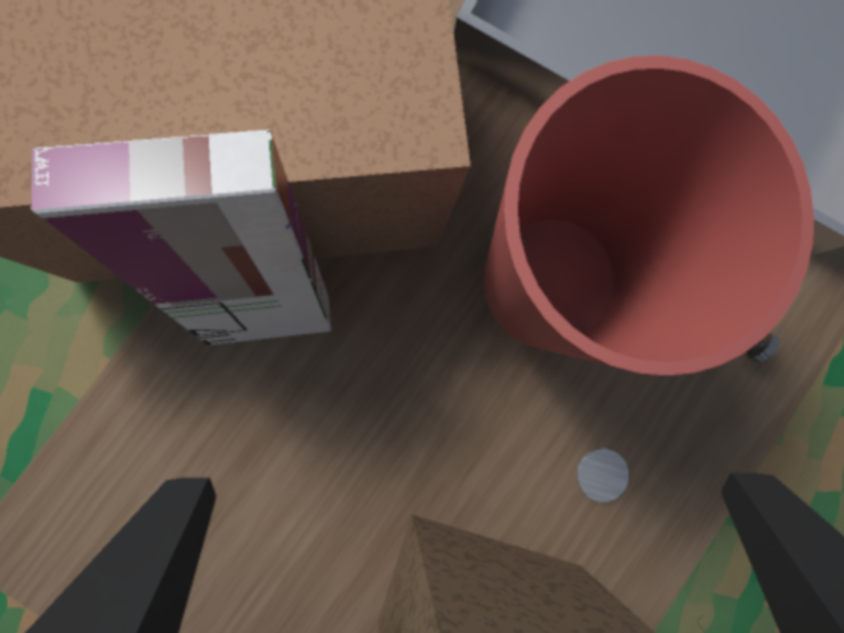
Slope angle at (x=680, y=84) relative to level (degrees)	82 deg
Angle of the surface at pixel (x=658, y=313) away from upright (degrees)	8 deg
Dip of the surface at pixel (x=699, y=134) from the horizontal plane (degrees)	82 deg
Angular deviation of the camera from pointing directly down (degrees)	8 deg
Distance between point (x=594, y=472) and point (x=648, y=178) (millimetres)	105 mm
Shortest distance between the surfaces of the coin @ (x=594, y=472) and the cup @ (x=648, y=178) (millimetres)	39 mm
